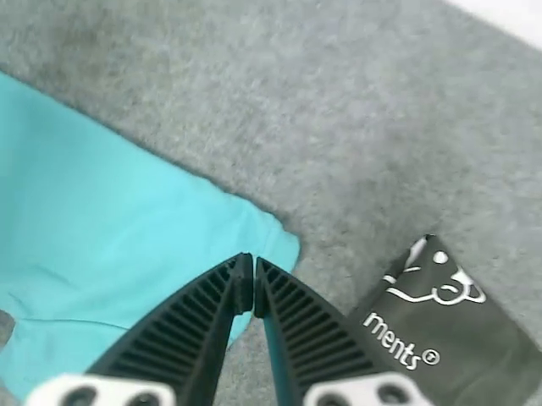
Input: depth of the point at (416, 63)
A. 152.0 centimeters B. 35.8 centimeters C. 73.7 centimeters
Output: B
Input: Find the distance between the point at (274, 35) and the camera.
A. 57.2 centimeters B. 33.4 centimeters C. 97.8 centimeters D. 19.5 centimeters
Output: B
Input: From the viewpoint of this shot, is the folded dark shirt at pixel (440, 331) under 18 centimeters away?
A. Yes B. No
Output: B
Input: please estimate depth for the point at (37, 317)
A. 44.3 centimeters B. 27.9 centimeters C. 17.6 centimeters
Output: B
Input: What depth would a depth sensor at the camera report for the point at (462, 15)?
A. 23.2 centimeters B. 59.8 centimeters C. 96.0 centimeters D. 37.3 centimeters
Output: D
Input: Please verify whether the lens is less than 60 centimeters from the point at (433, 279).
A. Yes B. No
Output: A
Input: Give the depth of the point at (445, 375) relative to the camera.
A. 67.3 centimeters B. 45.8 centimeters C. 31.1 centimeters
Output: C
Input: In this picture, how far from the camera is the point at (497, 383)?
A. 31.2 centimeters B. 14.4 centimeters
Output: A
